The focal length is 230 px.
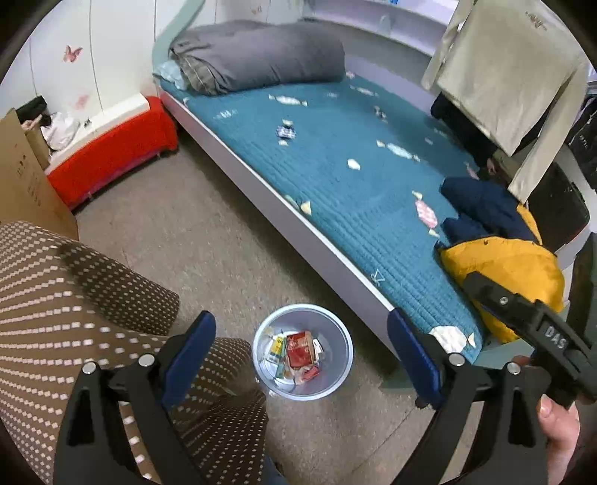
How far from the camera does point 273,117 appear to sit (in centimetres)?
72.6

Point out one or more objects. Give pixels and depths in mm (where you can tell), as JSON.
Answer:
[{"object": "brown dotted seat cushion", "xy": [75, 317]}, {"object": "grey pillow", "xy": [261, 63], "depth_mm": 753}, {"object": "teal quilt", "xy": [335, 168], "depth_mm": 609}, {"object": "pale blue bin", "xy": [337, 358], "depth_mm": 589}, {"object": "yellow jacket", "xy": [503, 276]}, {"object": "red bench", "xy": [111, 153]}]

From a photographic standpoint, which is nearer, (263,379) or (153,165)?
(263,379)

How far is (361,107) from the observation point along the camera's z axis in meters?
0.906

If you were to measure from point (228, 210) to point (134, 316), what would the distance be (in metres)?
0.802

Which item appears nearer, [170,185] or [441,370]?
[441,370]

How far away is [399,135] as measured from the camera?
2.658 feet

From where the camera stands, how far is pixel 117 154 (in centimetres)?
84.6

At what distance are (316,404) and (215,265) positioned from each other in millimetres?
652

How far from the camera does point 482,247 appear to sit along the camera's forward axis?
15.30 inches

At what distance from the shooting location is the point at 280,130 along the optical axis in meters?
0.680

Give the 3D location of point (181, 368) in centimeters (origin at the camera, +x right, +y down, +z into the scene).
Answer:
(-4.7, 4.7, 7.3)

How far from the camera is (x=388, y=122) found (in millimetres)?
863

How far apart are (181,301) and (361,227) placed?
27.17 inches

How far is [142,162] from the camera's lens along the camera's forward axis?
3.345ft

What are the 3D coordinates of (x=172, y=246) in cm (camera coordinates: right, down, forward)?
(-54.8, -1.1, 87.6)

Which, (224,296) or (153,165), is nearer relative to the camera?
(224,296)

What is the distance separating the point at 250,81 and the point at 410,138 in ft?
2.436
